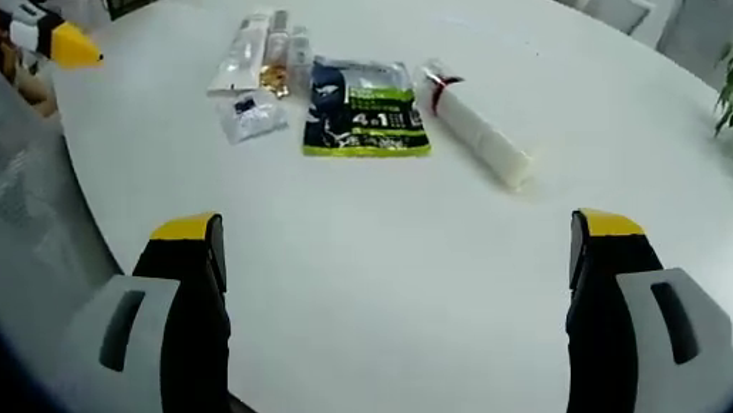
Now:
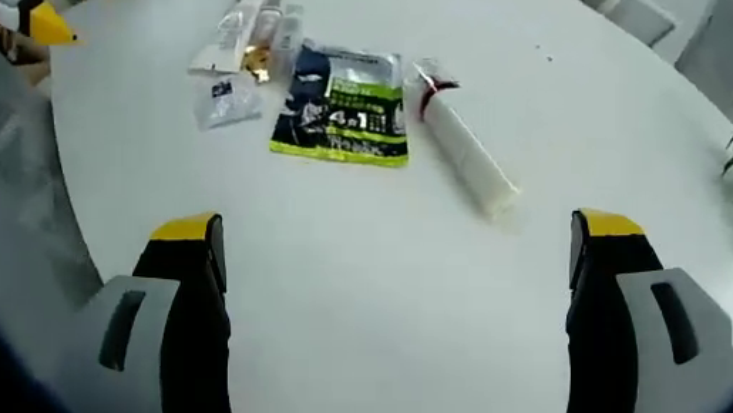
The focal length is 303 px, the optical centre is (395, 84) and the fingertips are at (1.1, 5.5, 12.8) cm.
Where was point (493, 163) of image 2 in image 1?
[507, 140]
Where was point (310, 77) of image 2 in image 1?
[327, 88]
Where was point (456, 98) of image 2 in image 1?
[463, 91]
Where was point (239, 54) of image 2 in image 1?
[256, 74]
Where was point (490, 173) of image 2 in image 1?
[506, 149]
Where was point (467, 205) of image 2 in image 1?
[489, 181]
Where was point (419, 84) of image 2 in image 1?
[427, 84]
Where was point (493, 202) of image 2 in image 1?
[513, 176]
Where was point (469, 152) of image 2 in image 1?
[484, 134]
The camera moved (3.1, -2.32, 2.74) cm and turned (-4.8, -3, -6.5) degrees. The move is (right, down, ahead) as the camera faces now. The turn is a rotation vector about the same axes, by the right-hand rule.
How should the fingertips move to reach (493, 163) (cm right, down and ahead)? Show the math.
In image 1: (507, 140)
Lens distortion: small
With the camera's turn undone = (507, 140) rotated by (4.8, 3, 6.5) degrees = (518, 128)
Parallax in y = 128 - 163 = -35 px
Pixels from centre = 128 - 84 = 44 px
Depth = (focal length * move down - pixels from centre * move ahead) / parallax = (303 * (-2.32) - 44 * 2.74) / (-35) = (-702.96 - 120.56) / (-35) = -823.52 / (-35) = 23.5 cm
Right of the camera: about 8.1 cm
Down from the camera: about 6.5 cm
Offset = (right, down, depth) - fingertips = (8.1, 6.5, 23.5) - (1.1, 5.5, 12.8) = (7.0, 1.0, 10.7) cm
Between the fingers? no
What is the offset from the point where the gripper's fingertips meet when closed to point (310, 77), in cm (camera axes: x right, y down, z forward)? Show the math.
In image 1: (327, 88)
Lens distortion: small
With the camera's turn undone = (327, 88) rotated by (4.8, 3, 6.5) degrees = (345, 56)
Parallax in x = 345 - 310 = 35 px
Pixels from centre = 345 - 395 = -50 px
Depth = (focal length * move right - pixels from centre * move ahead) / parallax = (303 * 3.1 - (-50) * 2.74) / 35 = (939.3 - (-137)) / 35 = 1076.3 / 35 = 30.8 cm
Right of the camera = (x - centre x) * depth / focal length = (310 - 395) * 30.8 / 303 = -8.6 cm
Down from the camera = (y - centre y) * depth / focal length = (77 - 84) * 30.8 / 303 = -0.7 cm
Offset = (right, down, depth) - fingertips = (-8.6, -0.7, 30.8) - (1.1, 5.5, 12.8) = (-9.7, -6.2, 18.0) cm
Between the fingers? no
